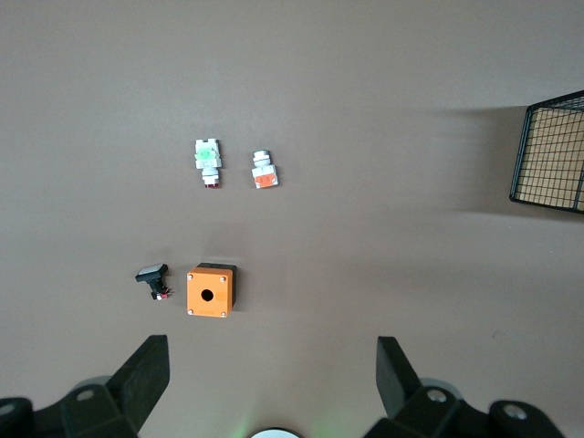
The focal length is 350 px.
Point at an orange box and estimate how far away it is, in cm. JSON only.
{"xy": [212, 297], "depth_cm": 61.6}
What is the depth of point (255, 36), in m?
0.589
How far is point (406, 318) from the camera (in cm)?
65.1
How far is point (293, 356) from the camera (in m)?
0.681
